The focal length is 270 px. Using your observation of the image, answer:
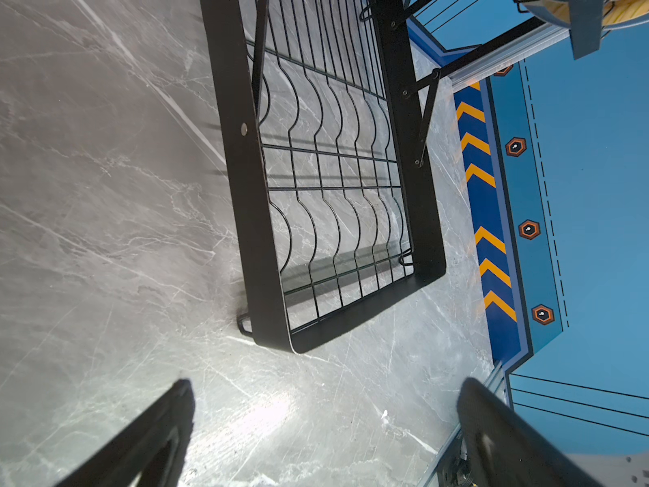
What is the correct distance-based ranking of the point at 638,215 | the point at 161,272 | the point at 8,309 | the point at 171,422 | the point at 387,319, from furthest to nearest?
the point at 638,215 > the point at 387,319 > the point at 161,272 > the point at 8,309 > the point at 171,422

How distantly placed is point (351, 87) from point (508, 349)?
28.59 inches

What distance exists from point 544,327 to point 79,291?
85.7 centimetres

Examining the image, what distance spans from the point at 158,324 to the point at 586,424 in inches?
35.17

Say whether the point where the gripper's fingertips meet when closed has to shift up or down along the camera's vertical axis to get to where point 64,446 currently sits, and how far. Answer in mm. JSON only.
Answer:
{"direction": "down", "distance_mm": 60}

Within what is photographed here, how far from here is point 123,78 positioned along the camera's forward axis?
0.198m

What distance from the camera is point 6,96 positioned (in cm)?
15.7

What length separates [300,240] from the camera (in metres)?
0.292

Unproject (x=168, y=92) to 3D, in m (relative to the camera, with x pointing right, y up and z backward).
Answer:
(-0.123, 0.113, -0.218)

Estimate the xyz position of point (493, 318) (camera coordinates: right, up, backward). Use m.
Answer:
(0.457, -0.190, -0.731)

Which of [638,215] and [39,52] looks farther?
[638,215]

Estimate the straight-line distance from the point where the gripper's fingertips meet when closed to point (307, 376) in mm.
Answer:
203

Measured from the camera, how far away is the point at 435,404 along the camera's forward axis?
459mm

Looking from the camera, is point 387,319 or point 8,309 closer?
point 8,309

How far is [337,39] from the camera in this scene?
0.361 m

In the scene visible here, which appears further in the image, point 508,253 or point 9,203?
point 508,253

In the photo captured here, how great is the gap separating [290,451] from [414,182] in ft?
1.130

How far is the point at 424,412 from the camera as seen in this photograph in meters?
0.430

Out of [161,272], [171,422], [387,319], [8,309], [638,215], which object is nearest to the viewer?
[171,422]

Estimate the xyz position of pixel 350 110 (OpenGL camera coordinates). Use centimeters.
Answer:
(3.6, 17.4, -37.7)

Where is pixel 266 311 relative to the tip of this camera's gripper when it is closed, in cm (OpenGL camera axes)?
(-4.3, 0.4, -10.1)

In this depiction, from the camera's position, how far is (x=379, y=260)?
1.216 ft

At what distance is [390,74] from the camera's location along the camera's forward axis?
1.332 feet

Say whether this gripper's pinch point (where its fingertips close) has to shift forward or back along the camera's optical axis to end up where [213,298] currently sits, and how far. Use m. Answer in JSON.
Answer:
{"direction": "forward", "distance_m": 0.129}

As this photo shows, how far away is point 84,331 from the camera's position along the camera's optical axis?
0.560 ft

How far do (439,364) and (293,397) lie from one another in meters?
0.326

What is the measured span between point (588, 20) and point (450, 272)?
430mm
